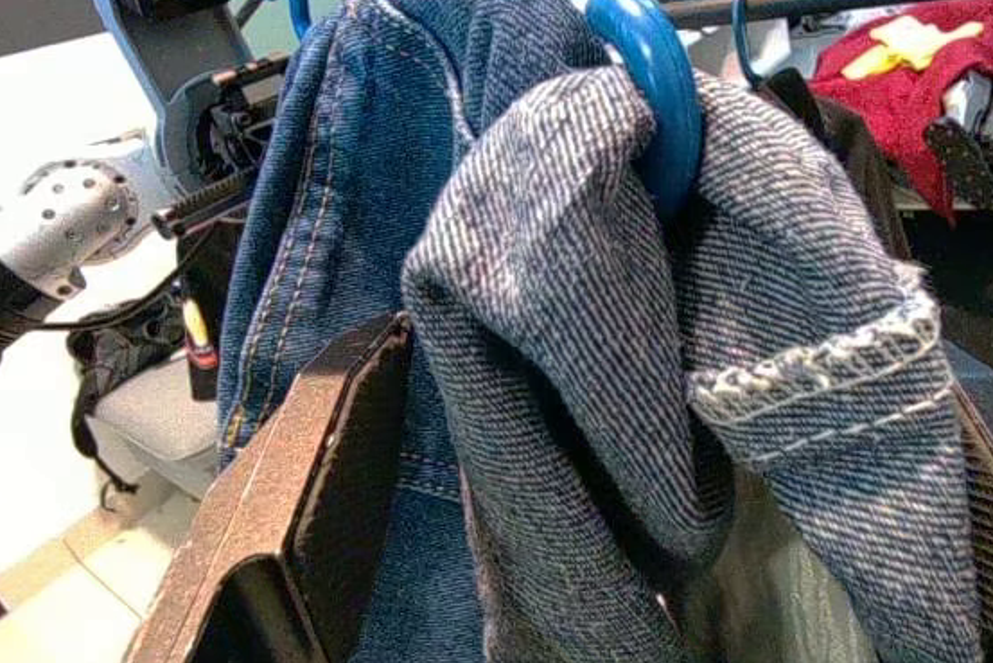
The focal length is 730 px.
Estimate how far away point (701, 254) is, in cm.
7.5
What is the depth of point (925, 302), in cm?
6.4
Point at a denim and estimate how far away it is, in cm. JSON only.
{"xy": [399, 79], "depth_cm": 11.8}
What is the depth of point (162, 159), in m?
0.285
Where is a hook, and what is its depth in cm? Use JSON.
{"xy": [622, 13], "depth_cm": 7.9}
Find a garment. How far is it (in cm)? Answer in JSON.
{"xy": [582, 327], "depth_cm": 6.9}
